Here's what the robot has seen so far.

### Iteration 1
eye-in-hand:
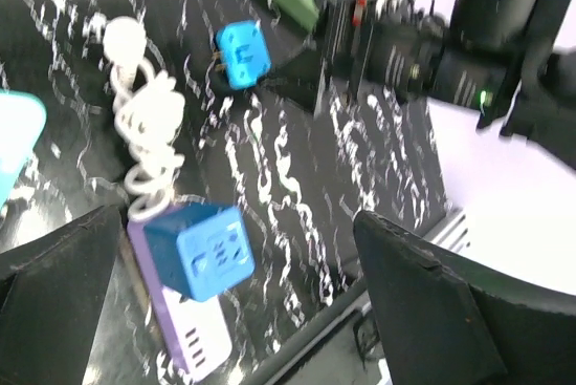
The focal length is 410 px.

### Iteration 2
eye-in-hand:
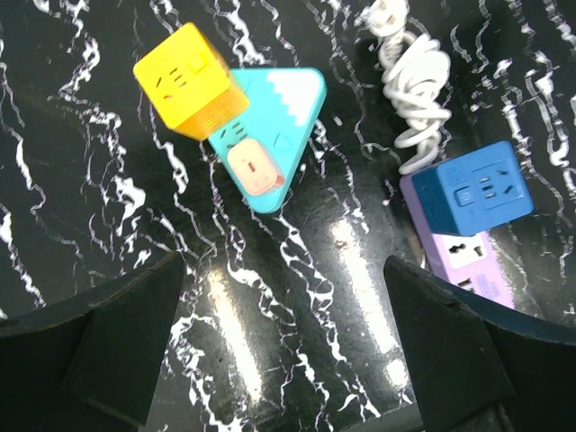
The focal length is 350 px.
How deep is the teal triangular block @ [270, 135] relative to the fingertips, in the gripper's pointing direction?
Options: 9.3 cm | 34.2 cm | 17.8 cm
17.8 cm
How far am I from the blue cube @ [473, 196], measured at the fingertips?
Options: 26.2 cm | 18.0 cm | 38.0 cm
18.0 cm
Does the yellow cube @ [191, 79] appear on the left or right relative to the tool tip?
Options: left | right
left
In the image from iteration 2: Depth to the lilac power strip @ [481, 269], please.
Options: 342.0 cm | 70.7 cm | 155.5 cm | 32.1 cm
32.1 cm
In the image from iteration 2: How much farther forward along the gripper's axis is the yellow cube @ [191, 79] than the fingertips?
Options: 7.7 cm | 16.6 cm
16.6 cm
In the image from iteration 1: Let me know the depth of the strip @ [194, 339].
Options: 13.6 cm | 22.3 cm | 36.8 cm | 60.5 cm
36.8 cm
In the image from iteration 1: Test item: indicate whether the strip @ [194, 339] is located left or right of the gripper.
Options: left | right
left
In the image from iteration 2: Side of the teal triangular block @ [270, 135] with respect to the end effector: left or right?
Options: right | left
left
